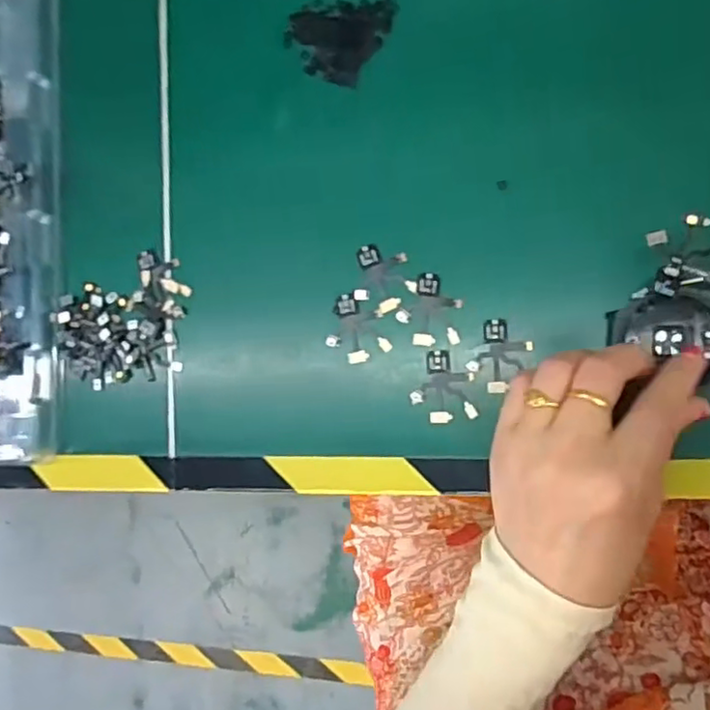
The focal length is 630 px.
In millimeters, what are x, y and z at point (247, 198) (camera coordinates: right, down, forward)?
(-55, -82, 340)

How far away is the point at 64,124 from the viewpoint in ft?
1.243

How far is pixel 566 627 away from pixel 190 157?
299 millimetres

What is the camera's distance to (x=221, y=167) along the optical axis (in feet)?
1.130

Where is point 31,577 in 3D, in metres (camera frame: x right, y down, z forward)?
(-0.693, 0.483, 1.382)

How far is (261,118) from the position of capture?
342mm

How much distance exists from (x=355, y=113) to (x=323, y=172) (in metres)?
0.034

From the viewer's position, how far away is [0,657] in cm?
138.2

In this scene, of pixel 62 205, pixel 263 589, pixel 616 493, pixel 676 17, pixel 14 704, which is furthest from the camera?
pixel 14 704

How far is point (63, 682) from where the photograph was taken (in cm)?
131.0

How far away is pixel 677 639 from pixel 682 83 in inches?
12.44

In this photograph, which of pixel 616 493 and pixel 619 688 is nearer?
pixel 616 493

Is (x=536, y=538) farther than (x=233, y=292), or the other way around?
(x=233, y=292)

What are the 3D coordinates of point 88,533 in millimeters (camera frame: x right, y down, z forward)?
(-544, 371, 1314)

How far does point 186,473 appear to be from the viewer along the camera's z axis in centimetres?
34.3

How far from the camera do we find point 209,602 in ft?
3.859

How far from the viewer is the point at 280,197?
33.6cm

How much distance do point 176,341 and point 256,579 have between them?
0.903 metres

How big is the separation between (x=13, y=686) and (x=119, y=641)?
1.063ft

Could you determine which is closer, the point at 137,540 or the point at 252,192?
the point at 252,192

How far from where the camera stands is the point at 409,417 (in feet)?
1.013

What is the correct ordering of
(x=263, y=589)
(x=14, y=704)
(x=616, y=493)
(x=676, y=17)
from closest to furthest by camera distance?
(x=616, y=493), (x=676, y=17), (x=263, y=589), (x=14, y=704)

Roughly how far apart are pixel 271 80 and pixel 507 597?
284 mm
